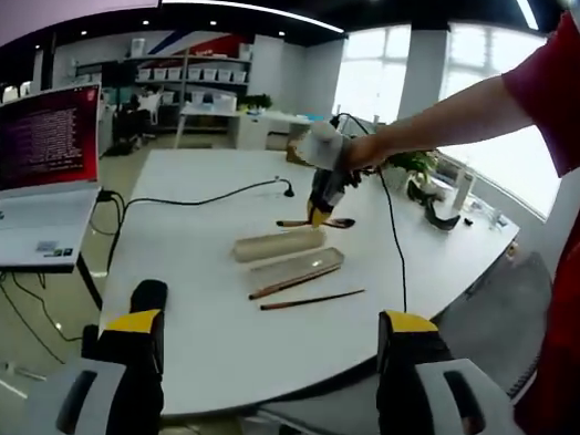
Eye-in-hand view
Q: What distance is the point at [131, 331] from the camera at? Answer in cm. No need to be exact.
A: 8 centimetres
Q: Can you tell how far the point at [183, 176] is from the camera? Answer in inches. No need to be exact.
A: 32 inches
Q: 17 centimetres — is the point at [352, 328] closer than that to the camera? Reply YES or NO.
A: NO
